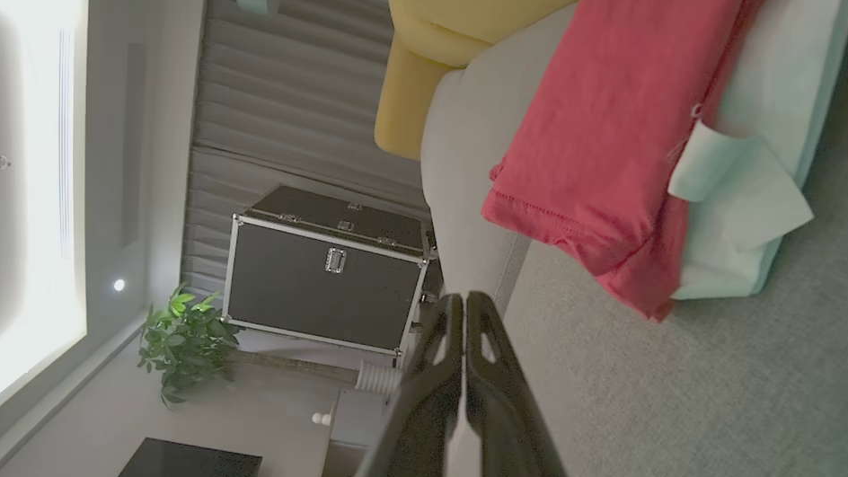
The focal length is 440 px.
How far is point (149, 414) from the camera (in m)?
2.919
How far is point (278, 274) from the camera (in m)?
2.707
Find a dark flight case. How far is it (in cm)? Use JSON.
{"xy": [328, 267], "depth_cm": 272.0}
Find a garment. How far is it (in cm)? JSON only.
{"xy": [649, 84], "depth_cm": 17.6}
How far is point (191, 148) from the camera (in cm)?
342.7
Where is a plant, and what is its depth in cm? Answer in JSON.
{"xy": [186, 340], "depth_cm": 305.0}
